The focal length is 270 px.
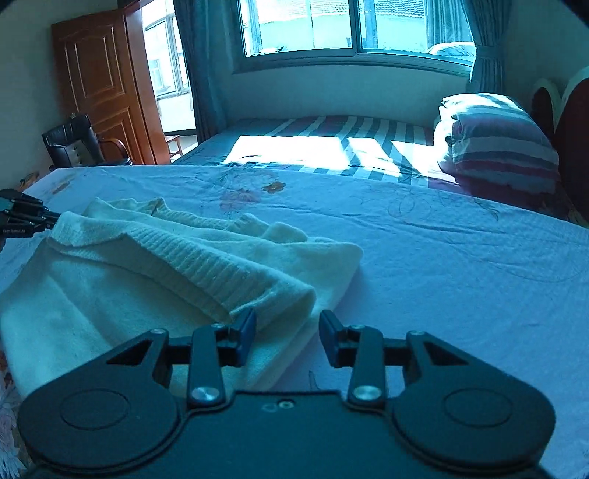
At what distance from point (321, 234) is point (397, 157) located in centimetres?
94.8

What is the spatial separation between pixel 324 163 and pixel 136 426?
1070 mm

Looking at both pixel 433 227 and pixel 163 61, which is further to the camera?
pixel 163 61

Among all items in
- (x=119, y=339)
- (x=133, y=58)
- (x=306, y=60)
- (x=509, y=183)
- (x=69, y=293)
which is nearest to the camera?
(x=119, y=339)

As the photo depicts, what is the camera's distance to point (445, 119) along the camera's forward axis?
3.156 ft

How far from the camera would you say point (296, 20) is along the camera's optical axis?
139.6 centimetres

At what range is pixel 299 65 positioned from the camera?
1.48 m

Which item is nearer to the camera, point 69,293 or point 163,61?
point 69,293

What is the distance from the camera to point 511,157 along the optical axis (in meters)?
0.69

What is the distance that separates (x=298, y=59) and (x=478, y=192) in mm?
1383

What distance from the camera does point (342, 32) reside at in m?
1.35

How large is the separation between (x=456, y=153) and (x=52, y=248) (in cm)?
114.9

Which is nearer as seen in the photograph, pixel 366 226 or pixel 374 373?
pixel 374 373

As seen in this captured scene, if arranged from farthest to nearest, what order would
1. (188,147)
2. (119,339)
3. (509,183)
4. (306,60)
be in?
(188,147)
(306,60)
(509,183)
(119,339)

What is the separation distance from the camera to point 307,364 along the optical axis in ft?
0.49

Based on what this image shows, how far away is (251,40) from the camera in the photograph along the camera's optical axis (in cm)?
155.9

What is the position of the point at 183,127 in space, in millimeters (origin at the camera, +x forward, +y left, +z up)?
(3542, 1554, 1825)

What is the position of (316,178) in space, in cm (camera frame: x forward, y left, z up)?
(36.6, -3.8, 9.9)

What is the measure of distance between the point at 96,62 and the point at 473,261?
2.77 meters

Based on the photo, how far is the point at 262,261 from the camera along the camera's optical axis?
216mm

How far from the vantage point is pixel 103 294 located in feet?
0.67

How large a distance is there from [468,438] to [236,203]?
330 mm

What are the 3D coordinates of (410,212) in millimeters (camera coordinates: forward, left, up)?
(282, -135, 43)
